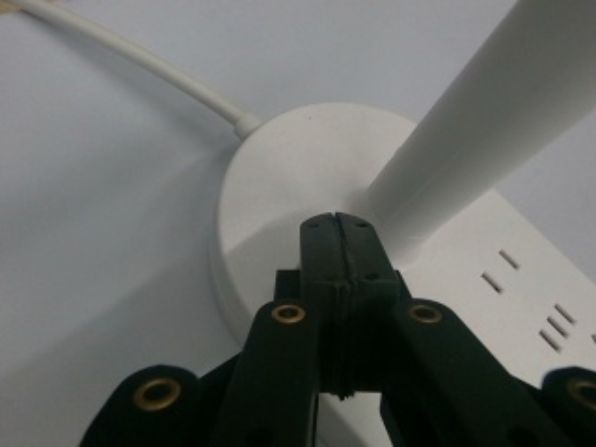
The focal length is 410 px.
Which is nearer to the camera, would you say: the spot at (272, 192) or the spot at (518, 224)?
1) the spot at (518, 224)
2) the spot at (272, 192)
Answer: 2)
What depth would a depth sensor at the camera report for the spot at (215, 32)?
1) 191 mm
2) 135 mm
Answer: 1)
Is the spot at (429, 176) nearer to the point the photo was taken from than the spot at (71, 203)?
1) Yes
2) No
Answer: 1)
Which one's nearer, the spot at (325, 252) or the spot at (17, 69)?
1) the spot at (17, 69)
2) the spot at (325, 252)
Answer: 2)
If you measured straight from the spot at (429, 176) to the spot at (71, 203) with a ruler, what would you get?
1) 115 mm
2) 249 mm
3) 25 mm
4) 53 mm
Answer: 1)
distance the spot at (325, 252) and the spot at (518, 224)
1) 199 mm
2) 95 mm
3) 416 mm
Answer: 2)
